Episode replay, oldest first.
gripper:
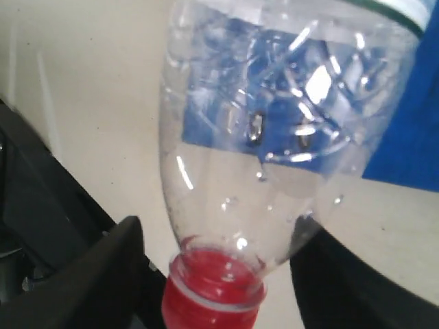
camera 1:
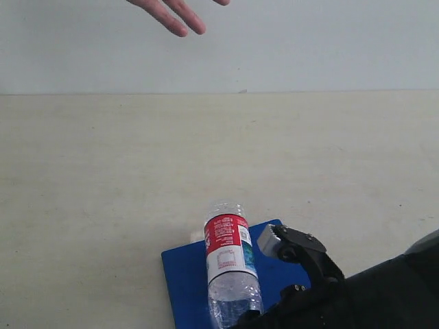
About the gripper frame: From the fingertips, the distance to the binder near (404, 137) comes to 69 millimeters.
